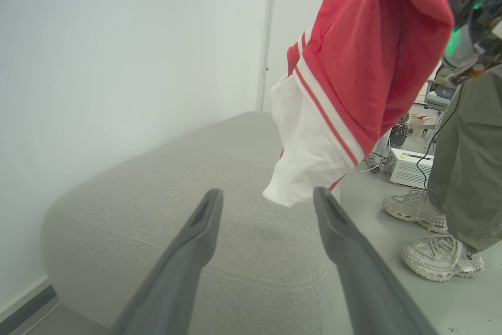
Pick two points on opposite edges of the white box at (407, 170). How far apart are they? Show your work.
Real size: about 20.4 cm
Edge pixels: (405, 185), (412, 151)
Apparent size = sqrt((412 - 405)^2 + (185 - 151)^2) = 35 px
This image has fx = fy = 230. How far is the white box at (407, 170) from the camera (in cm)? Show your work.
Depth = focal length * real size / apparent size = 230 * 20.4 / 35 = 134.1 cm
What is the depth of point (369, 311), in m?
0.061
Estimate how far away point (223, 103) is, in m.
1.210
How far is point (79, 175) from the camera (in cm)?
57.9
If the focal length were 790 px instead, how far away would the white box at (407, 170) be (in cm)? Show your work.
Depth = focal length * real size / apparent size = 790 * 20.4 / 35 = 460.5 cm
